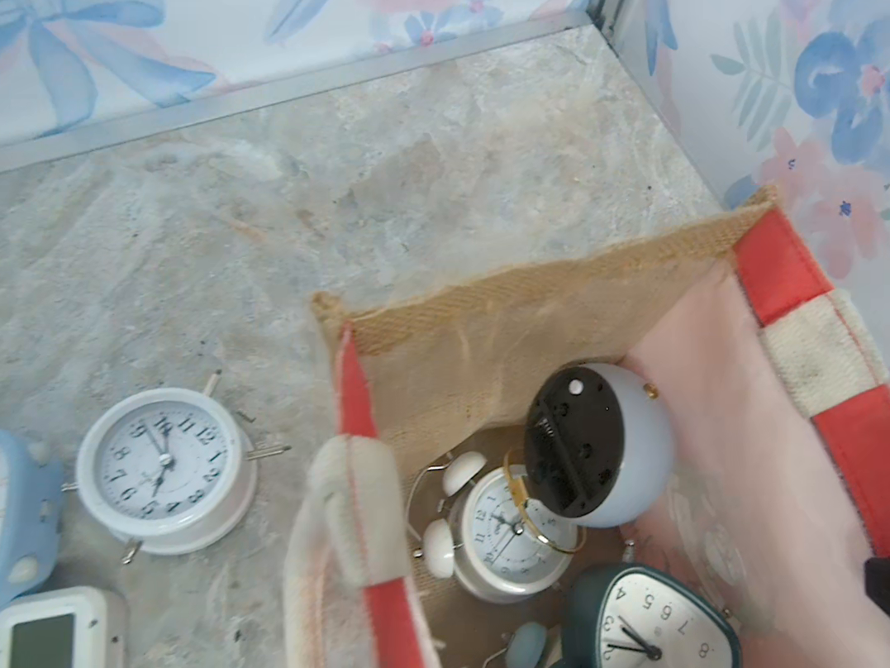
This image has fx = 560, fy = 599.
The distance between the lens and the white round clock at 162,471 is 316 millimeters.
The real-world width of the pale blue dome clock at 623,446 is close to 89 millimeters.
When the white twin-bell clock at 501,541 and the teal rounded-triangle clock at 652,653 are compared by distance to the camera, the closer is the teal rounded-triangle clock.
